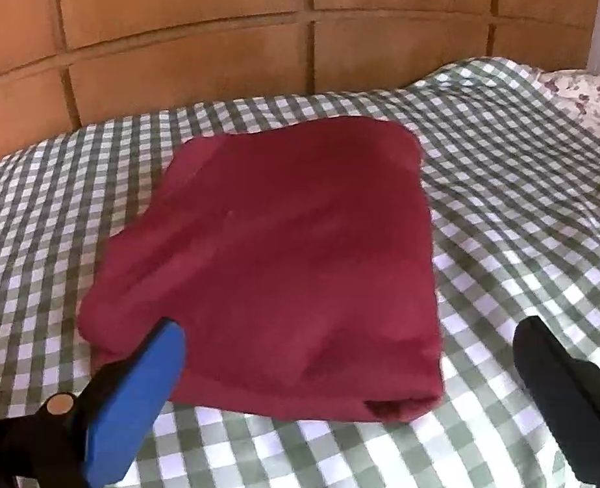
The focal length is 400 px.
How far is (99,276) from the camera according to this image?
0.710ft

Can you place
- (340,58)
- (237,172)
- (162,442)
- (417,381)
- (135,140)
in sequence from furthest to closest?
(340,58), (135,140), (237,172), (162,442), (417,381)

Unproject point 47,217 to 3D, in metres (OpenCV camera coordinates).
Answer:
(-0.289, -0.023, 0.389)

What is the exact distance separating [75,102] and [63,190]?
19.5cm

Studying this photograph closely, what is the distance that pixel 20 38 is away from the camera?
43.6 cm

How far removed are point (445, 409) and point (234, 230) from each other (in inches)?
6.48

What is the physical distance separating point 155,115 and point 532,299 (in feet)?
1.78

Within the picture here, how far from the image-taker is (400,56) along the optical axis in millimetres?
642

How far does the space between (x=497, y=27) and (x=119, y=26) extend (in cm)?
69.9

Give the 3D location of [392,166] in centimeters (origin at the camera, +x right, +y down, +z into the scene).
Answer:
(6.9, -5.7, 28.9)

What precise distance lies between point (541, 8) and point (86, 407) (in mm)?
961

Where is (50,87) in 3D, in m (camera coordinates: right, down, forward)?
(-0.397, -0.229, 0.500)

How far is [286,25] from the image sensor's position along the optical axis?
0.56m

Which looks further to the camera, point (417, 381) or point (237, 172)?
point (237, 172)

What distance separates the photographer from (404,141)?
12.77 inches

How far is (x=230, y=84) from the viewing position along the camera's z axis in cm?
59.3

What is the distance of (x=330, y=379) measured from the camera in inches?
7.22

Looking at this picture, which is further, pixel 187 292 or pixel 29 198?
pixel 29 198

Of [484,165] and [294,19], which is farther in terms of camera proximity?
[294,19]

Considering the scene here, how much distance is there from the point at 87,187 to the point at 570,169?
60.2cm

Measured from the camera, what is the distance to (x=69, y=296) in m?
0.29

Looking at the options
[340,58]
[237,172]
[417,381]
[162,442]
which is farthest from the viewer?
[340,58]

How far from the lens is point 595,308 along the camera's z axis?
24.9 centimetres
